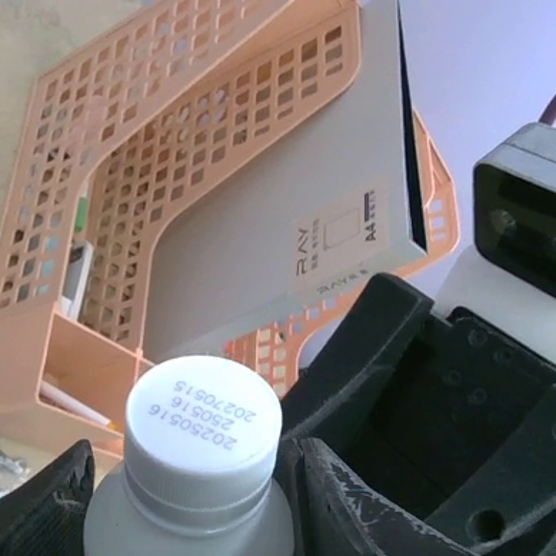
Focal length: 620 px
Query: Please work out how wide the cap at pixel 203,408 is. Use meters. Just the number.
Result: 0.026
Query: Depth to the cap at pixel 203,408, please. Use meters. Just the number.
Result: 0.111
